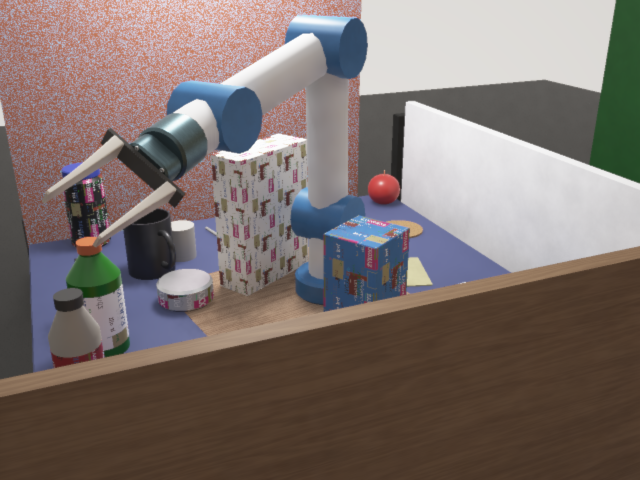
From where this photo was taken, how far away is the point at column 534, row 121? 502 centimeters
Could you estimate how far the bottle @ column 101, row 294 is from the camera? 84 centimeters
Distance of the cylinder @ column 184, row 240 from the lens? 114 centimeters
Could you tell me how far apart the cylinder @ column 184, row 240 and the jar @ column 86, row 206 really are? 19 centimeters
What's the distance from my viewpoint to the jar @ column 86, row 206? 117 centimeters
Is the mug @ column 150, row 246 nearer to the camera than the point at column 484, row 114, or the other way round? the mug @ column 150, row 246
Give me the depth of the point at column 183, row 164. 71 centimeters
